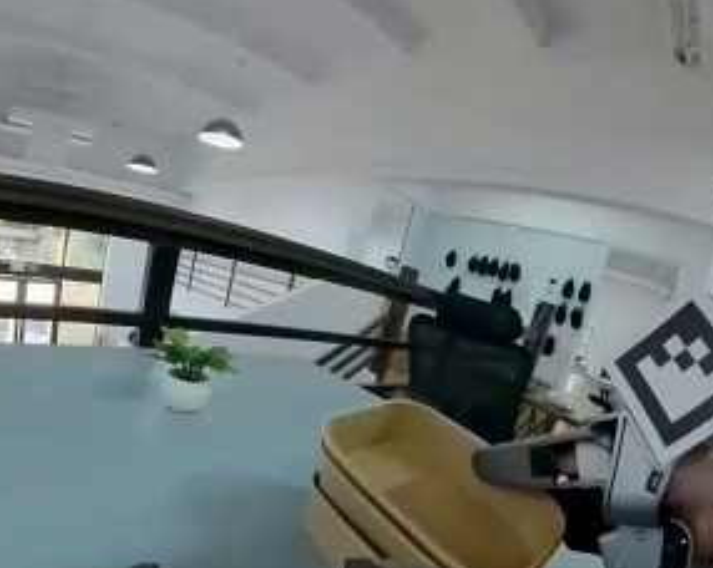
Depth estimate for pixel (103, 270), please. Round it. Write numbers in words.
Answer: Four hundred ninety-eight centimetres.
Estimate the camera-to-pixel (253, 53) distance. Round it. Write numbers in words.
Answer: Four hundred eighteen centimetres.
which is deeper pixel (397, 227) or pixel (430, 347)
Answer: Pixel (397, 227).
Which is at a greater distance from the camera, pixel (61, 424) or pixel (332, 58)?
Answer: Pixel (332, 58).
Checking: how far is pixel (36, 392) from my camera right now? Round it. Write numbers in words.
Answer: Thirty-one centimetres.
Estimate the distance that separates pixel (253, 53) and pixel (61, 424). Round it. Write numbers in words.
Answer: Four hundred ninety centimetres.
